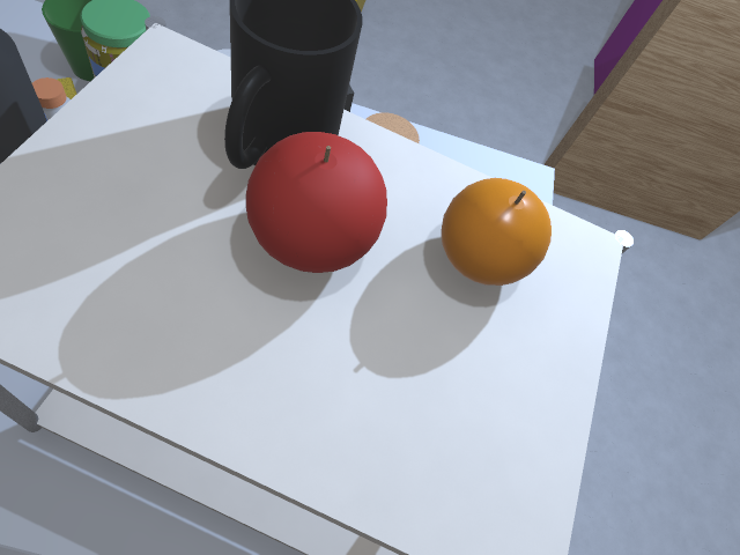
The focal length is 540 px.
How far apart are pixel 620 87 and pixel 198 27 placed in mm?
1328

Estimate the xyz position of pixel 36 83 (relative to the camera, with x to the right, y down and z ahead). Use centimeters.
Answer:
(-33.8, -19.6, 55.3)

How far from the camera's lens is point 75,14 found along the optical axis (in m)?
0.710

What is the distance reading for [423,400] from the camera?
0.317 m

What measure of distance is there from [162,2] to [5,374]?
1683 mm

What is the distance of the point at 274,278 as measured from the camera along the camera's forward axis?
0.336 metres

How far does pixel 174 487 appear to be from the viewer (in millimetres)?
506

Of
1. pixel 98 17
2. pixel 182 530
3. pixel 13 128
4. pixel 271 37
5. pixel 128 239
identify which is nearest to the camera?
pixel 128 239

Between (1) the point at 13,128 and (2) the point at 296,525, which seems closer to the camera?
(1) the point at 13,128

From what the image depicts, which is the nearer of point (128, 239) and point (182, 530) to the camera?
point (128, 239)

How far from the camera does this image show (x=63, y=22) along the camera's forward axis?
0.703 metres

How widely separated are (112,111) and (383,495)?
30.4cm

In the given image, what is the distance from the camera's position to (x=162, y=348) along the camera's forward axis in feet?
0.988

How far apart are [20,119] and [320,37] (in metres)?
0.281

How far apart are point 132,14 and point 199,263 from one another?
1.481 ft

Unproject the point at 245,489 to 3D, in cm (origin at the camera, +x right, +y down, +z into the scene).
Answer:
(-11.8, 20.2, 51.8)

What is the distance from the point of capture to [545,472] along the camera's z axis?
0.311m

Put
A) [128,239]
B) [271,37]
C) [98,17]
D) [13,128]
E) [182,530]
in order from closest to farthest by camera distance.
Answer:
[128,239], [271,37], [13,128], [182,530], [98,17]

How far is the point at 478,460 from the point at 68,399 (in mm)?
413

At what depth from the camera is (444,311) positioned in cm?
34.9

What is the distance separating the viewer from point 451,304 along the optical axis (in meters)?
0.353

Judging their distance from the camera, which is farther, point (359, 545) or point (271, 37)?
point (359, 545)

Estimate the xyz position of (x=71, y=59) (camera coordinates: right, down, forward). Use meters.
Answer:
(-0.385, -0.281, 0.702)
